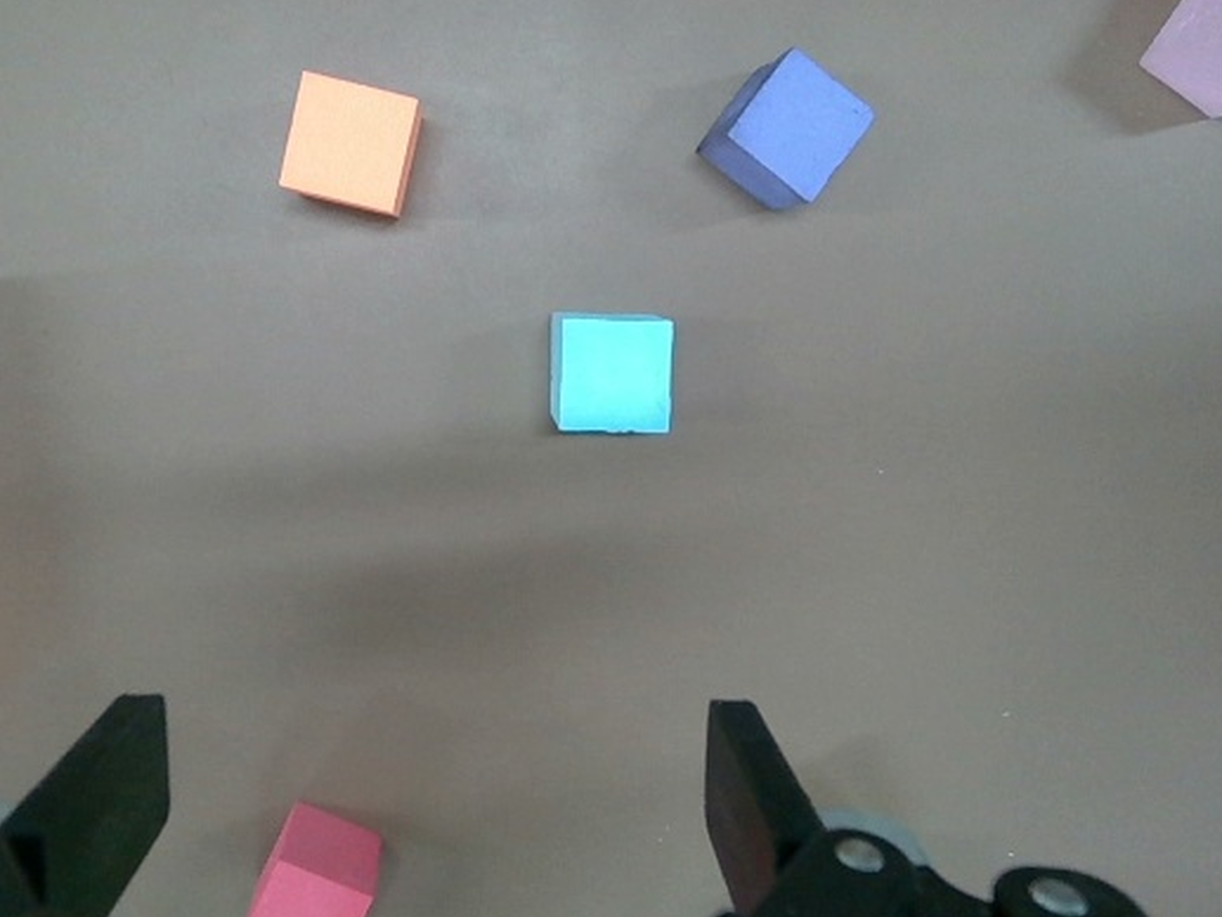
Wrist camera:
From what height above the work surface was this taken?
54.2 centimetres
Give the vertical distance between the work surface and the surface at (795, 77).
6.1 centimetres
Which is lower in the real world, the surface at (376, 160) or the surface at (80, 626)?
the surface at (80, 626)
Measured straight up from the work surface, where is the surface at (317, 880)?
5.8 centimetres
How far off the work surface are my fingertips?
38.5 centimetres
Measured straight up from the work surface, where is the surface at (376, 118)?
6.4 centimetres
